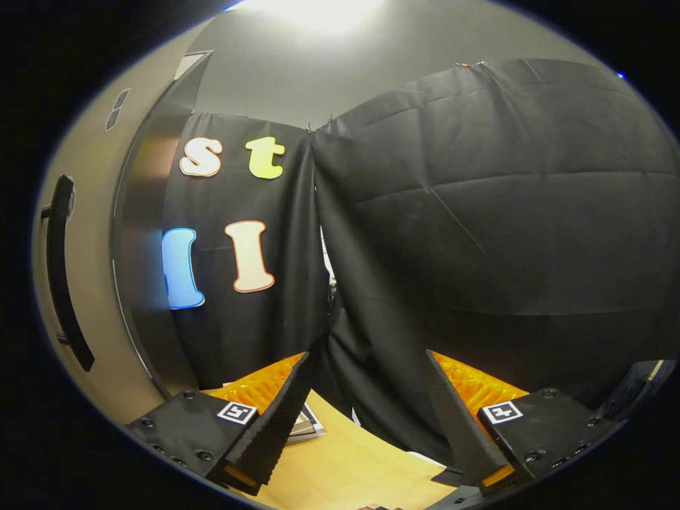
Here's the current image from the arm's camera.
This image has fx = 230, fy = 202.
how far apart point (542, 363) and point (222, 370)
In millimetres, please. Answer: 1085 mm or so.
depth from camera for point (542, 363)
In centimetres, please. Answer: Around 34 cm.
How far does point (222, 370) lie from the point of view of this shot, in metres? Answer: The camera is 0.70 m from point (222, 370).
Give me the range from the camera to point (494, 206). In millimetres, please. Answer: 456 mm, roughly.
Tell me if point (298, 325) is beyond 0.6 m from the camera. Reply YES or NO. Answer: YES
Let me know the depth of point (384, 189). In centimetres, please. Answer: Depth: 72 cm.
